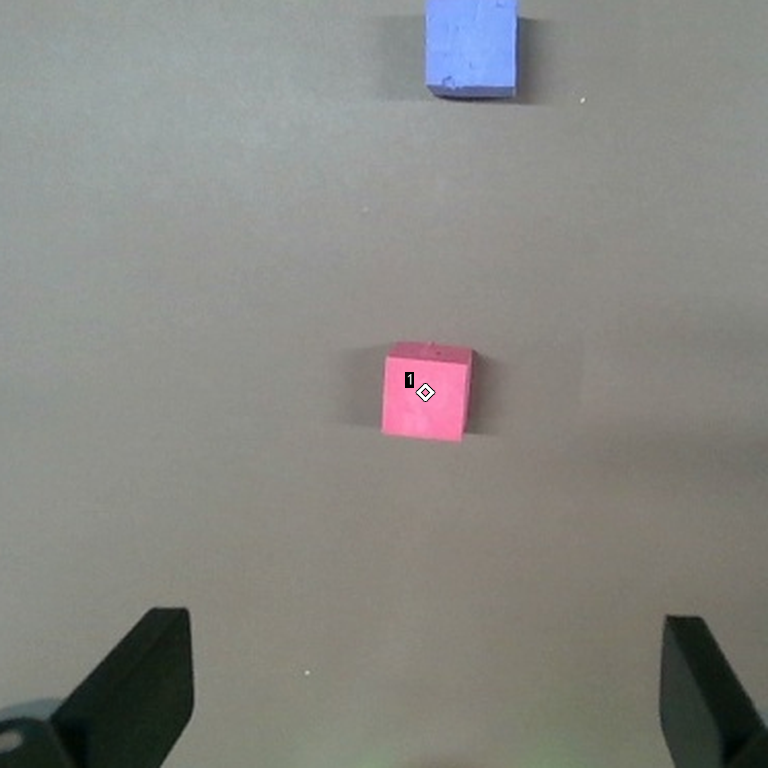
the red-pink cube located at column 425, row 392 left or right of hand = left
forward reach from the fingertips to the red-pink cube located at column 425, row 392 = 0.423 metres
